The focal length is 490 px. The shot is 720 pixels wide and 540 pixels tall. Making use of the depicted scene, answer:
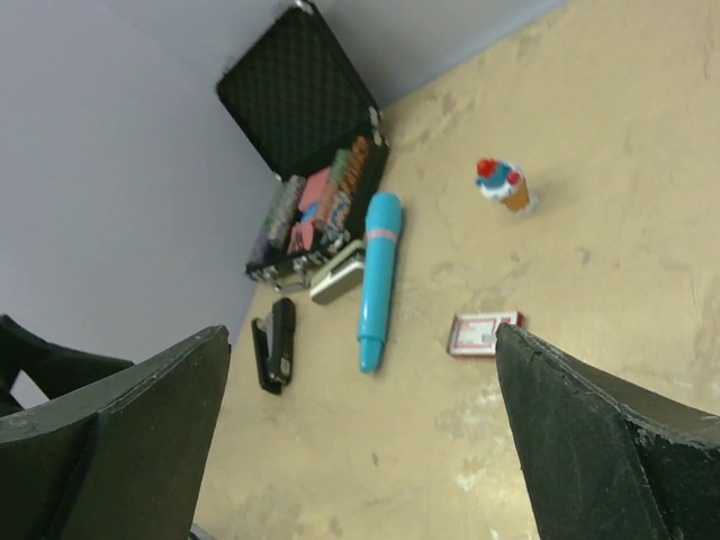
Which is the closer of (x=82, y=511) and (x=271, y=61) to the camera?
(x=82, y=511)

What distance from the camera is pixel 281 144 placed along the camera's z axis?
0.902m

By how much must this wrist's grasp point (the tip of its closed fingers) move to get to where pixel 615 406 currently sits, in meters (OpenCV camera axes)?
(0.045, -0.005, -0.065)

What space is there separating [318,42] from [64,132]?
429mm

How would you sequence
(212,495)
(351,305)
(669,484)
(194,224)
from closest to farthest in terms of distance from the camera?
(669,484) → (351,305) → (212,495) → (194,224)

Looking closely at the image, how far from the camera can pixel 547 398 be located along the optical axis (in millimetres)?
106

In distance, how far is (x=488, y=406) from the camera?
0.406 m

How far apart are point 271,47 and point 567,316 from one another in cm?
62.0

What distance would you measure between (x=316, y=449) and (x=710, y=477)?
53.6cm

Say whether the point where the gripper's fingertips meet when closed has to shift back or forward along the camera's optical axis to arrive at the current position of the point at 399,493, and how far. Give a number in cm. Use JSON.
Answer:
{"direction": "forward", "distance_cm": 28.7}

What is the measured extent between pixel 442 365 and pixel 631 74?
327 millimetres

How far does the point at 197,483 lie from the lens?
0.121m

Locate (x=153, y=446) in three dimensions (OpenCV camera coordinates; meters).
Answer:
(-0.041, 0.035, 0.096)

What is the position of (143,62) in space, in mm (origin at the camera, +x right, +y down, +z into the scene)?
(-388, -372, 876)

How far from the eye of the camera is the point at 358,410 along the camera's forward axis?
20.95 inches

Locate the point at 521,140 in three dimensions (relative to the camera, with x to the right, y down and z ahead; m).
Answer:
(0.177, -0.142, 0.534)

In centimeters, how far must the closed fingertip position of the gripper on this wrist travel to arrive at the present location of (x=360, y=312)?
41.1

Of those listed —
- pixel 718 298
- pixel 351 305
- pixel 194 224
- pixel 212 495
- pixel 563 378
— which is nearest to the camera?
pixel 563 378

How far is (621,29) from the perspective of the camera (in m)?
0.497

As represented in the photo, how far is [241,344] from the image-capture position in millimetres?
842

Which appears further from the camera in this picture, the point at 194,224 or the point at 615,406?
the point at 194,224

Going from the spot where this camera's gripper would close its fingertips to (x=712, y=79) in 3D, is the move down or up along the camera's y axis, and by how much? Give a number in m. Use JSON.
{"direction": "up", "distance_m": 0.182}

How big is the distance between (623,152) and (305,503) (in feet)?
1.542

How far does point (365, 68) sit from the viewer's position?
817 mm

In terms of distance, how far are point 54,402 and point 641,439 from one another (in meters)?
0.096

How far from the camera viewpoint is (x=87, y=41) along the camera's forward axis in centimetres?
82.0

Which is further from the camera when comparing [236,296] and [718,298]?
[236,296]
